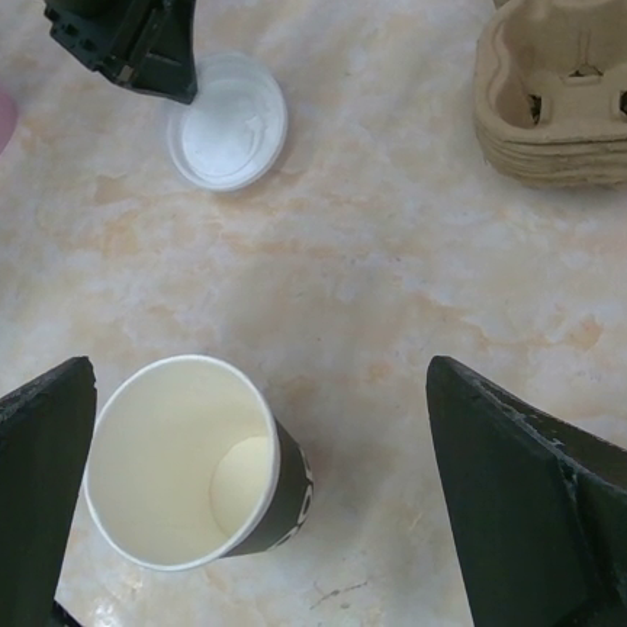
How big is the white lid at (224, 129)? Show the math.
Physical size: about 9.4 cm
Opposite edges: (193, 181), (264, 67)
Size in pixels = sqrt((264 - 193)^2 + (181 - 67)^2) = 134 px
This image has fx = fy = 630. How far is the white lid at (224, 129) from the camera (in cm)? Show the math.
Depth = focal length * physical size / size in pixels = 630 * 9.4 / 134 = 44.2 cm
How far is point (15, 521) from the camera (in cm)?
10.1
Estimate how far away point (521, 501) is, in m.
0.093
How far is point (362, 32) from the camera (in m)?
0.478
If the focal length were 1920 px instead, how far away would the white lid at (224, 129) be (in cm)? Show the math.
Depth = focal length * physical size / size in pixels = 1920 * 9.4 / 134 = 134.7 cm
